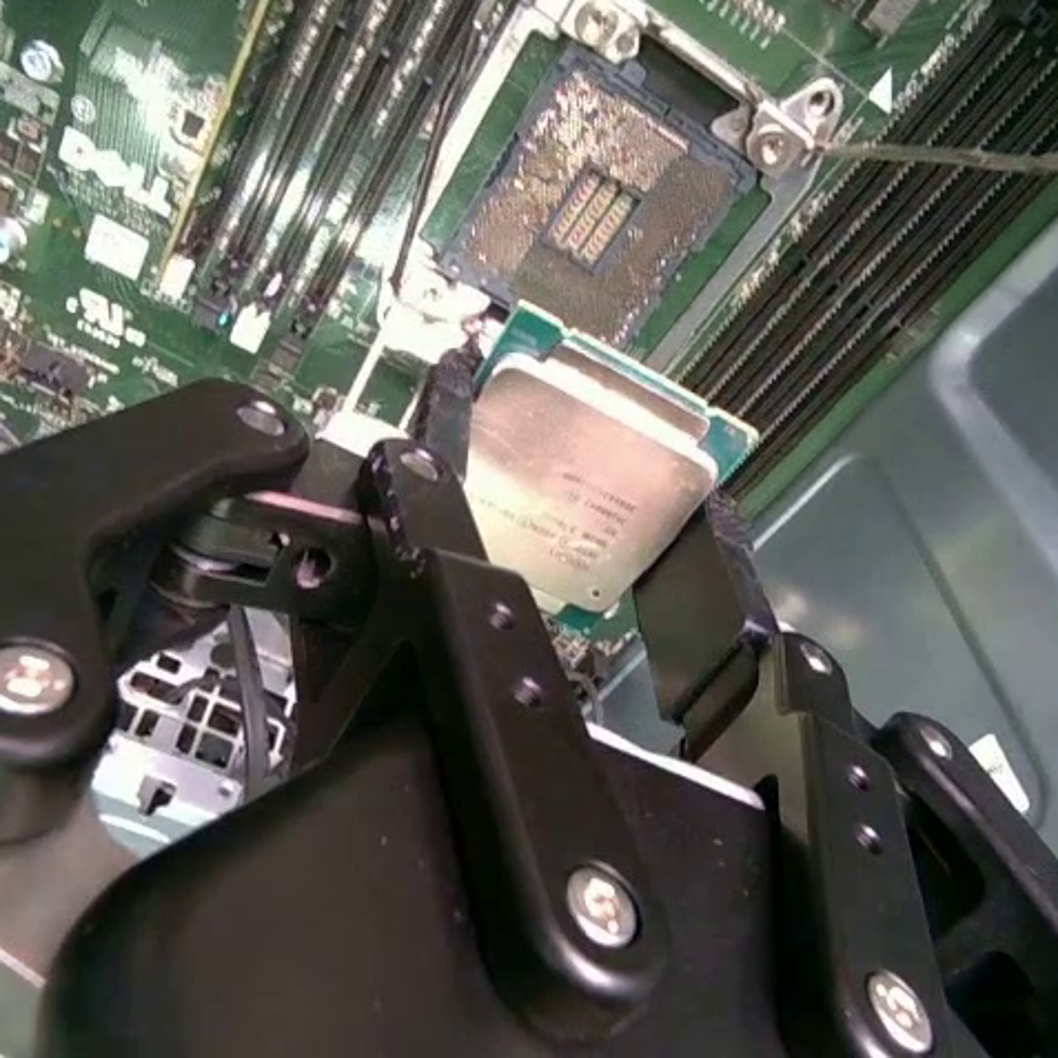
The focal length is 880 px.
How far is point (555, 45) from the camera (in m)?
0.184
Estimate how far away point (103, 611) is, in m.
0.087
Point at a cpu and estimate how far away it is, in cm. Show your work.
Pixel: (593, 469)
Edge pixels: (473, 415), (676, 533)
Apparent size = sqrt((676 - 473)^2 + (533 - 415)^2) = 235 px
Actual size ≈ 4.1 cm
Distance from the camera = focal length * actual size / apparent size = 880 * 4.1 / 235 = 15.4 cm
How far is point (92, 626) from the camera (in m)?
0.068
